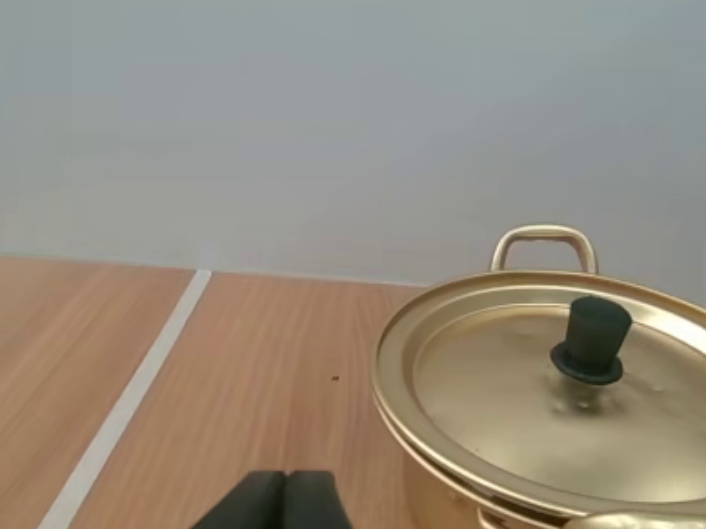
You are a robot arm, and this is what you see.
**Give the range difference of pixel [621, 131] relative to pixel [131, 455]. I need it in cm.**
approx. 9.8 cm

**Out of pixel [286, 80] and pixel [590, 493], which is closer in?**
pixel [590, 493]

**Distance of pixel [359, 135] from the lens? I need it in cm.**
approx. 44.9 cm

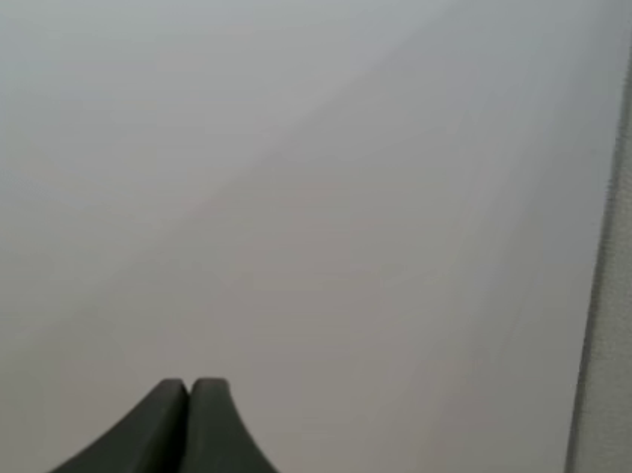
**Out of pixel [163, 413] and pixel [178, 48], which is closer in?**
pixel [163, 413]

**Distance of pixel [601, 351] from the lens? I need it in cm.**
approx. 50.5 cm

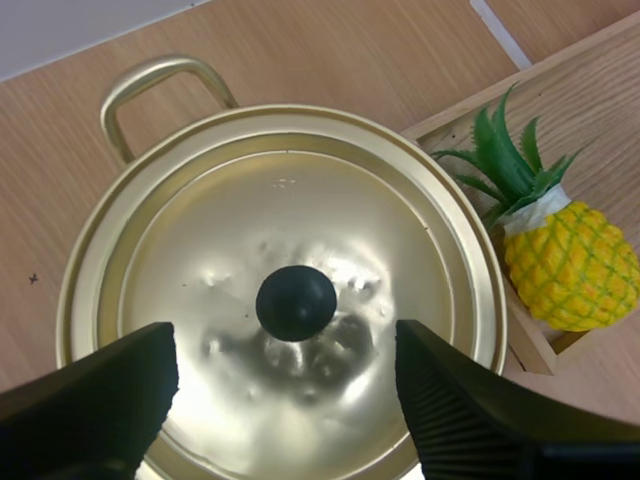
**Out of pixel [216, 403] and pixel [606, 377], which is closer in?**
pixel [216, 403]

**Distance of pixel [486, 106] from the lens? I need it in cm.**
approx. 24.7 cm

